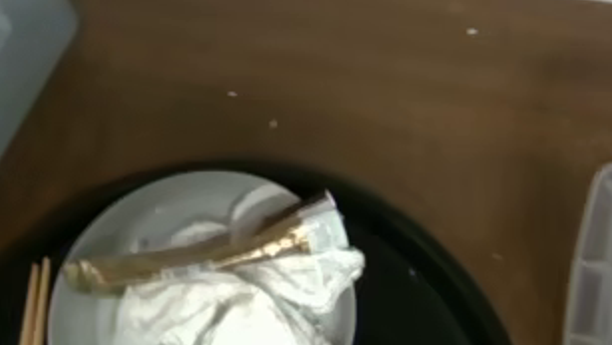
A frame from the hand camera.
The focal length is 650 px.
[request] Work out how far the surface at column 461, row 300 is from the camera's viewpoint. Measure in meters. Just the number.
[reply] 0.385
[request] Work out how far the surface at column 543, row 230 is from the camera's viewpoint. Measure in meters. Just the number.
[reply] 0.420
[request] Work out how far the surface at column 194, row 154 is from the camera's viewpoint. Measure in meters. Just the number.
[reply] 0.464
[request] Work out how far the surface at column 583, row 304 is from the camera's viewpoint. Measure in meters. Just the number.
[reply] 0.387
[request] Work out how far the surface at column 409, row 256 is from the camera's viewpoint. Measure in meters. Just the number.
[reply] 0.407
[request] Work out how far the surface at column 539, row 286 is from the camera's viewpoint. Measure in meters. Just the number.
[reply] 0.400
